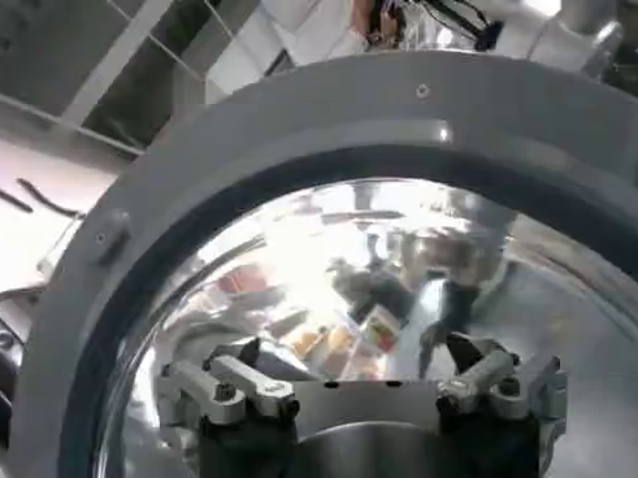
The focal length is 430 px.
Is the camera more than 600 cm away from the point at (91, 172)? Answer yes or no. No.
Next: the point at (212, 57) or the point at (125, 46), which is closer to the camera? The point at (125, 46).
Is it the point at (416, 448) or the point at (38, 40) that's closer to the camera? The point at (416, 448).
